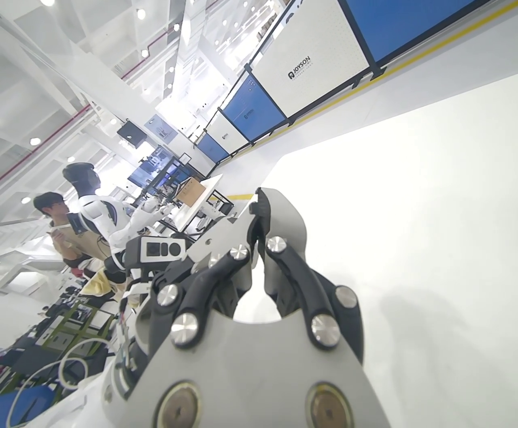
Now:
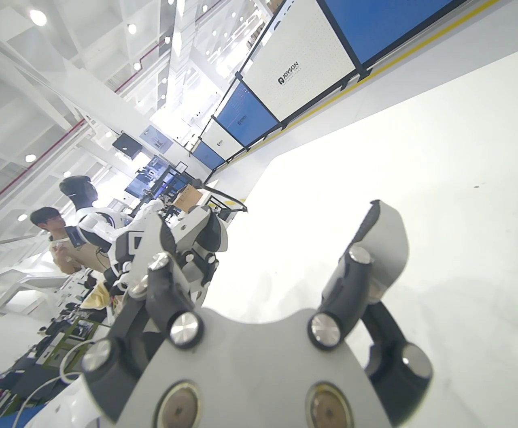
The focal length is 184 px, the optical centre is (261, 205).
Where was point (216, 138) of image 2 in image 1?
[221, 131]
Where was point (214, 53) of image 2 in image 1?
[223, 43]
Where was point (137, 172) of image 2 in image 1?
[141, 161]
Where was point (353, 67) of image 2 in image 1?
[367, 65]
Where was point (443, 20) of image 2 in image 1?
[463, 21]
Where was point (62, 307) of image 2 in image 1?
[62, 290]
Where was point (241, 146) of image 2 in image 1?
[246, 141]
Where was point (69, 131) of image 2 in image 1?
[75, 116]
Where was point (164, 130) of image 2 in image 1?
[169, 120]
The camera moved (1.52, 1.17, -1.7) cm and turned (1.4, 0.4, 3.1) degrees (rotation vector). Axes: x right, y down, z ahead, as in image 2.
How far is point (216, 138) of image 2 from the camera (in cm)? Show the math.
Same point in image 1: (221, 131)
Lens distortion: small
Corrected for the turn = (221, 131) rotated by (-1.4, -0.4, -3.1) degrees = (216, 138)
Parallax in x = 216 − 216 = 0 px, too small to triangulate
Depth by eye ≈ 423.1 cm
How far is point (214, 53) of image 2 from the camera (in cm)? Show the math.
Same point in image 1: (223, 43)
Lens distortion: small
Corrected for the turn = (223, 43) rotated by (-1.4, -0.4, -3.1) degrees = (214, 53)
Parallax in x = 214 − 214 = 0 px, too small to triangulate
Depth by eye ≈ 464.9 cm
